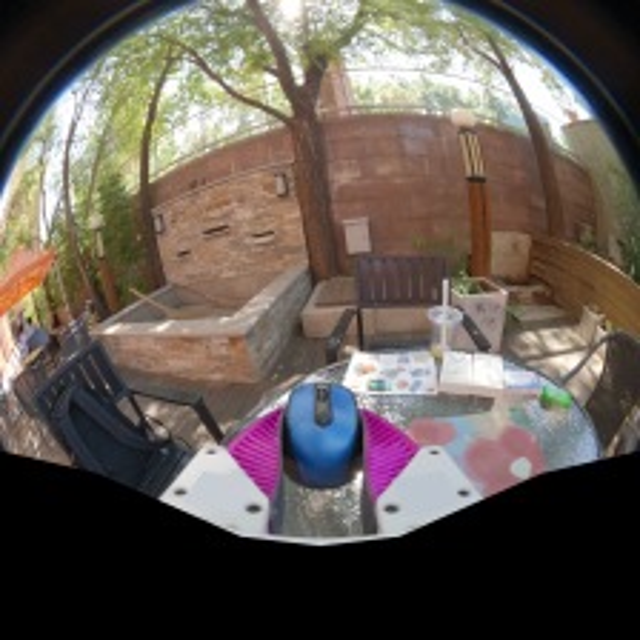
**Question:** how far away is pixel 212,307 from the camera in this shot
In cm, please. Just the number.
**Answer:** 358.4

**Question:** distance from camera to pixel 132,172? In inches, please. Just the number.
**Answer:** 114.2

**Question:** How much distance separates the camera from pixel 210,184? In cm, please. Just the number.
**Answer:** 295.5

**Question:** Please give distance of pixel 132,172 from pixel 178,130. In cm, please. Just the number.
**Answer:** 118.6

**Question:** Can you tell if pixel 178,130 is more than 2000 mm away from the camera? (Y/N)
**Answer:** Y.

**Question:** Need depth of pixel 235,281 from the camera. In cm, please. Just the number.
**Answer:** 349.4

